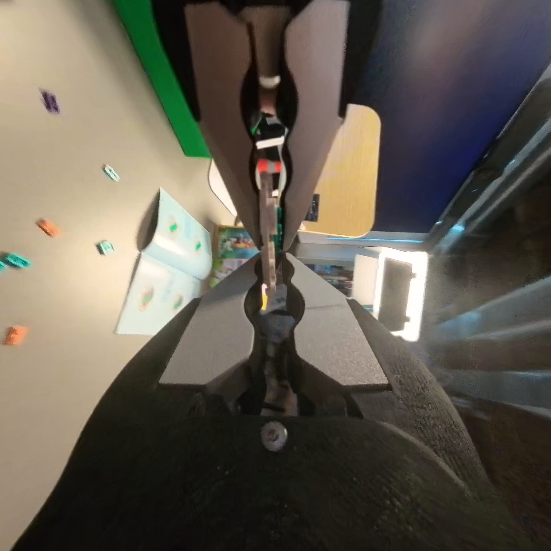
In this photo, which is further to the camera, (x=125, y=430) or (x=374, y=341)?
(x=374, y=341)

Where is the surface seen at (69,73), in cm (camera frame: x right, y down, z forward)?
(-22.6, -22.2, 25.3)

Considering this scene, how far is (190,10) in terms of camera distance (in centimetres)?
9.2

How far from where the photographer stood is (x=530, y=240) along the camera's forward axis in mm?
2657

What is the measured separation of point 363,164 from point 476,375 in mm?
3709

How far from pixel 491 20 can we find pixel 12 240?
1.649 m

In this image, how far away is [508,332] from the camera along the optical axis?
2422 millimetres

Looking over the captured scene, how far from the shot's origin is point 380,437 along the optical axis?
0.049 metres

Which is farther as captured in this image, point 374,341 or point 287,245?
point 287,245

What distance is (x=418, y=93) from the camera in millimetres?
1201

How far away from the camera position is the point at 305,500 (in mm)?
41

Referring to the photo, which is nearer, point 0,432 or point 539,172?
point 0,432

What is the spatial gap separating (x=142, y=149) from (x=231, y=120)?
33.3cm

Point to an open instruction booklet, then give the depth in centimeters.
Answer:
[173, 259], 41.9 centimeters

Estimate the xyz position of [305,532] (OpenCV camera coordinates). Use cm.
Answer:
(0.5, 4.2, 3.8)

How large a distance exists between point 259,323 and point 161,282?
301.7cm

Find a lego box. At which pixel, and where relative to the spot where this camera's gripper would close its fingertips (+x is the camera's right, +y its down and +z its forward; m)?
(232, 241), offset (-0.103, -0.068, 0.403)

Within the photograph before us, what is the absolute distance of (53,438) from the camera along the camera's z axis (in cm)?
26.7

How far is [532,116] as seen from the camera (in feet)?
3.674
